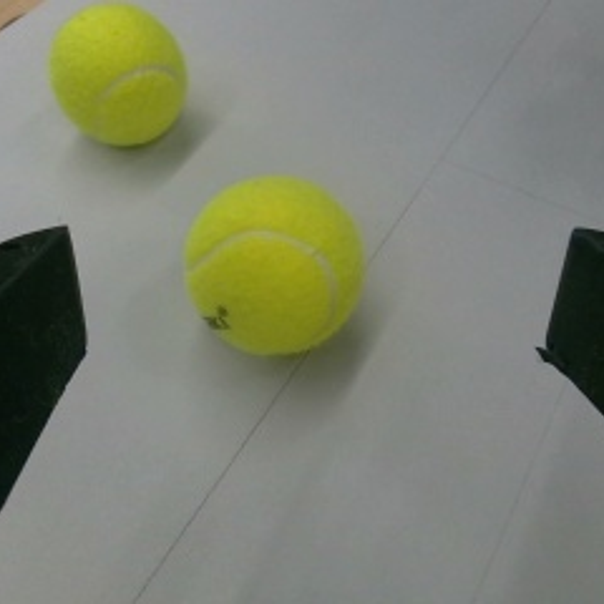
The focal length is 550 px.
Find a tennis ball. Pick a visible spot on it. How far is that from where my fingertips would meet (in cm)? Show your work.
Where the fingertips would meet: pixel (305, 278), depth: about 10.8 cm
Tennis ball: pixel (273, 242), depth: about 17.6 cm
Forward = object depth - fingertip depth = 17.6 - 10.8 = 6.8 cm
Right of the fingertips: about -0.7 cm
Down from the fingertips: about -1.4 cm
Distance = sqrt(forward^2 + right^2 + down^2) = sqrt(6.8^2 + (-0.7)^2 + (-1.4)^2) = 7.0 cm
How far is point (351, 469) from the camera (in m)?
0.197
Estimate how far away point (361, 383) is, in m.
0.215
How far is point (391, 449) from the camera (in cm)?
20.0
